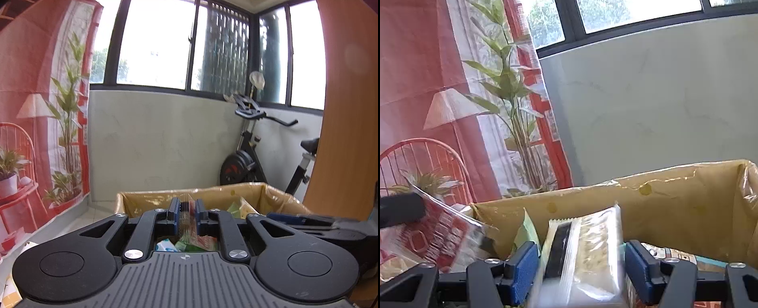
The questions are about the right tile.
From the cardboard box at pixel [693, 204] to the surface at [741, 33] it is 53.6 inches.
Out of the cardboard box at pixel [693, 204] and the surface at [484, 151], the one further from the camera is the surface at [484, 151].
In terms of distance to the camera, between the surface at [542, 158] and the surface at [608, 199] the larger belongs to the surface at [542, 158].
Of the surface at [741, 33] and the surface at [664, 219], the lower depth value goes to the surface at [664, 219].
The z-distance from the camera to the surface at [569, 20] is 60.7 inches.
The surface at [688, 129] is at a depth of 54.7 inches.
